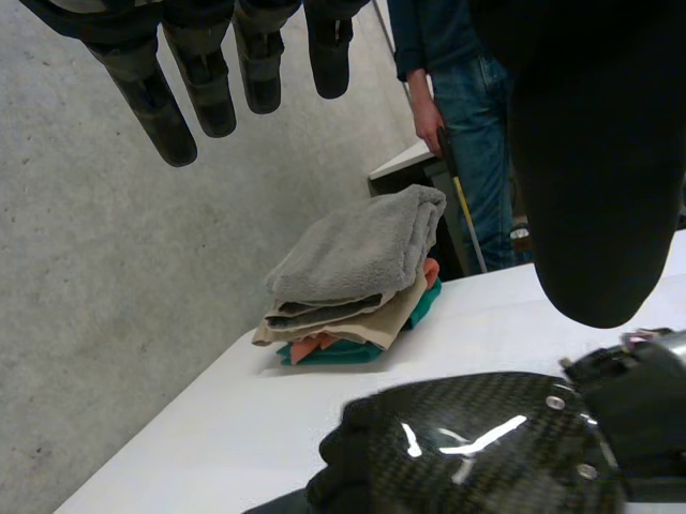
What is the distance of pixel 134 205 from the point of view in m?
0.762

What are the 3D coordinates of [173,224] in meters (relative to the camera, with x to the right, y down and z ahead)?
(-0.337, -0.072, 0.828)

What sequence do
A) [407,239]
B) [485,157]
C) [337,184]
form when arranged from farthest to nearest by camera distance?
[337,184] > [485,157] > [407,239]

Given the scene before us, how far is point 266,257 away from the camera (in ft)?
3.459

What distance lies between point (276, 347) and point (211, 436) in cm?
22.2

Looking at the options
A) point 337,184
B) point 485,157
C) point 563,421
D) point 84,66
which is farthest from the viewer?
point 337,184

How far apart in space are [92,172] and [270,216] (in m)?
0.464

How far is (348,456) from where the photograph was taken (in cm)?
19.0

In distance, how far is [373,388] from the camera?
19.90 inches

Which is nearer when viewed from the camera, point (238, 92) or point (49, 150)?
point (49, 150)

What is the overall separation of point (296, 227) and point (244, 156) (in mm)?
243

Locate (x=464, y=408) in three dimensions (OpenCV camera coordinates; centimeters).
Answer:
(5.4, 6.6, 18.7)

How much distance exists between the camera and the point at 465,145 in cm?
109.5

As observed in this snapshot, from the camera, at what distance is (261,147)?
1.142 meters

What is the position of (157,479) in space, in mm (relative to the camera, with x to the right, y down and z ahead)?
(-230, 270, 513)

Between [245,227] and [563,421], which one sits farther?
[245,227]

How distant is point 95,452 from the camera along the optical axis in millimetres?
607

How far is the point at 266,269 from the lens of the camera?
1044mm

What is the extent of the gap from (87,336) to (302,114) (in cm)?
99.4

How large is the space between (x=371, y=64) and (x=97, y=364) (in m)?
1.971

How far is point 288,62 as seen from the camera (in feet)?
4.555

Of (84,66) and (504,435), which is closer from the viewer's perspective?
(504,435)

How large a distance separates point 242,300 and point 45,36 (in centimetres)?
59.1
